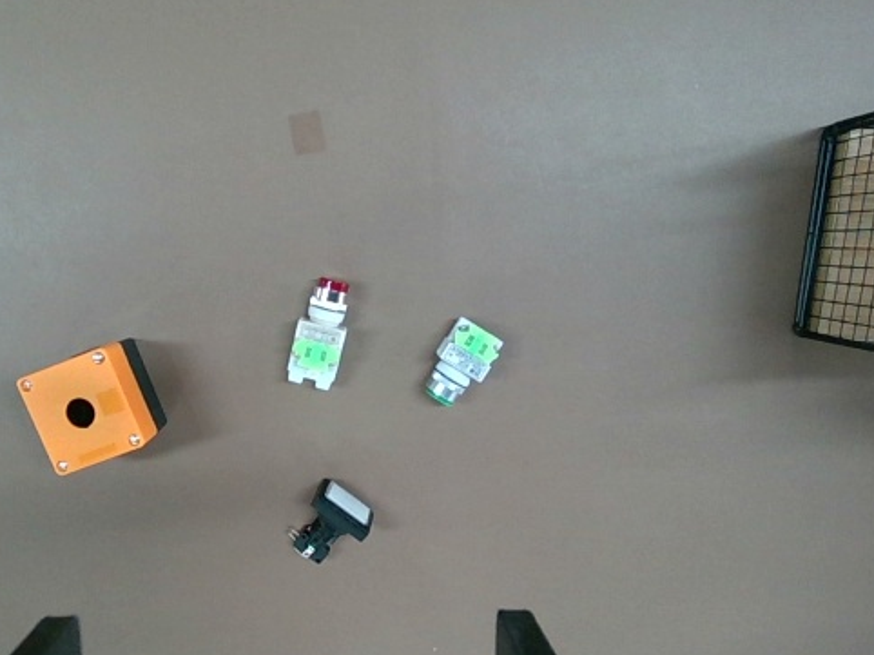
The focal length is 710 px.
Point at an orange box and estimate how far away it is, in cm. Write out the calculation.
Position in the image: (97, 410)
Endpoints: (36, 430), (151, 385)
Span in the image = √((151 − 36)² + (430 − 385)²) = 123 px
Actual span ≈ 8.8 cm
Depth = focal length × actual span / span in the image = 710 × 8.8 / 123 = 50.8 cm
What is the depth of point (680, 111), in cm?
51.7
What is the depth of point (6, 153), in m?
0.54
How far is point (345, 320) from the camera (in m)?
0.55
